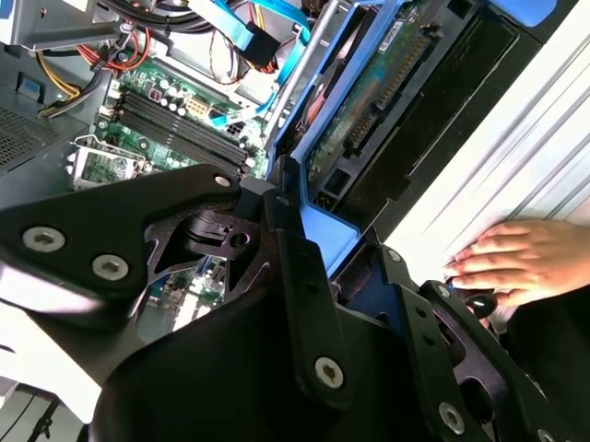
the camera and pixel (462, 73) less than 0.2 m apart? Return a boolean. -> true
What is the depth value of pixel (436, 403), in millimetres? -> about 70 mm
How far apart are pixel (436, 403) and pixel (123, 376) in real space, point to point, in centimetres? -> about 5.7 cm
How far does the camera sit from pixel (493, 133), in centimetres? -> about 38.7 cm
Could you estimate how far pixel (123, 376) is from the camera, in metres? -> about 0.056 m
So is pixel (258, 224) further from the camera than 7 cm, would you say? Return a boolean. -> true
